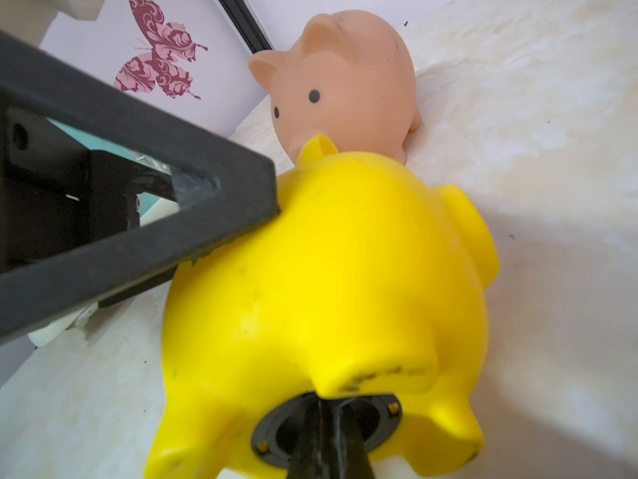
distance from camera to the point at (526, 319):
129mm
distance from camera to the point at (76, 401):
303mm
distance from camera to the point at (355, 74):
194mm
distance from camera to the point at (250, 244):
80mm
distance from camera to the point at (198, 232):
75mm
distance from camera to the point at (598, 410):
100mm
